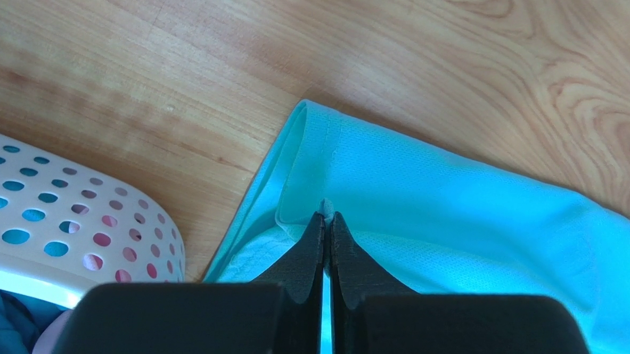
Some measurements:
Prompt: Compare the depth of the spot at pixel <471, 59> and the basket at <64, 213>. Which is farther?
Response: The spot at pixel <471, 59>, by depth.

Prompt: Of the spot at pixel <606, 138> and the spot at pixel <447, 14>, is the latter farther from the camera?
Response: No.

Prompt: Between the spot at pixel <447, 14> and the basket at <64, 213>, what's the distance?
Response: Close to 17.7 centimeters.

Prompt: Compare the spot at pixel <370, 0> with the spot at pixel <388, 90>: which one is closer to the camera?
Response: That would be the spot at pixel <370, 0>.

Prompt: Say whether the spot at pixel <103, 84> is located less than 20 centimeters from the camera that shot this.
Response: Yes.

Prompt: Checking: how far is the spot at pixel <317, 204> from my camera right now?
Response: Looks like 18.5 centimeters.

